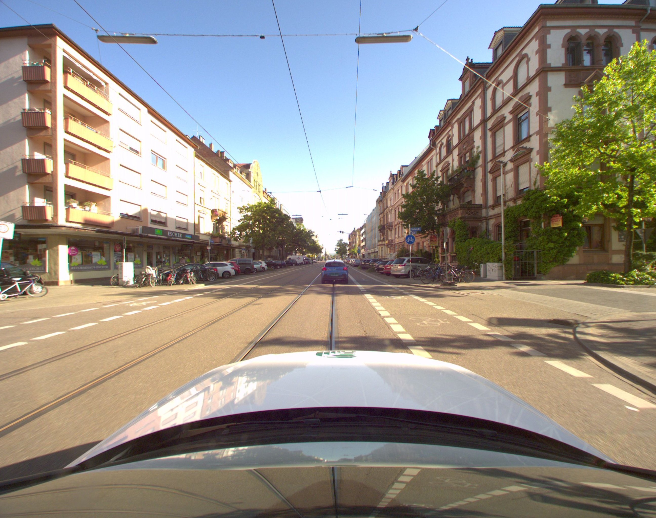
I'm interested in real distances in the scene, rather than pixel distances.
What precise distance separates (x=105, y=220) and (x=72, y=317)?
48.7 feet

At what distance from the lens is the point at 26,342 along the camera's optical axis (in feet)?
15.9

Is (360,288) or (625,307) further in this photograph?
(360,288)

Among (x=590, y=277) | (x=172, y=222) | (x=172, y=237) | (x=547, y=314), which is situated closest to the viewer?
(x=547, y=314)

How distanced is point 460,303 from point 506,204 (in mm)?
14148

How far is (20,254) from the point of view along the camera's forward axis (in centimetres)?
1535

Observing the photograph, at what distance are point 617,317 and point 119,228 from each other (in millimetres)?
27524

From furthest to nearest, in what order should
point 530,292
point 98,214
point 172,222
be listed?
1. point 172,222
2. point 98,214
3. point 530,292

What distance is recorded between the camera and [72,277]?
629 inches

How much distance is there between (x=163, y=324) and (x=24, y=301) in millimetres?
10490

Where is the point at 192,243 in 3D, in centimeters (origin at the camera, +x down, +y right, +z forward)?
(-147, -1505, 2643)

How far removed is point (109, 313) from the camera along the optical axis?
7.37 m

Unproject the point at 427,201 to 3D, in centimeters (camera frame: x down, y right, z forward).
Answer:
(-531, 915, 2367)

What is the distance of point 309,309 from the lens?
7581mm

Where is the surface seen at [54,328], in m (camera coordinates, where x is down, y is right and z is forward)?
(1.68, -6.65, 5.87)

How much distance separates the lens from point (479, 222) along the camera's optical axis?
20.6 meters

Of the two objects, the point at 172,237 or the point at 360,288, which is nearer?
the point at 360,288

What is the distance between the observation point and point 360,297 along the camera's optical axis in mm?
9725

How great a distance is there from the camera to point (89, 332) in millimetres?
5416

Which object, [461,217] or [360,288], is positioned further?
[461,217]

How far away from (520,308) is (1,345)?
12.3 meters

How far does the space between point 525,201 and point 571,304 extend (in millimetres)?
10762

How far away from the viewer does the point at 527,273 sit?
15.9m
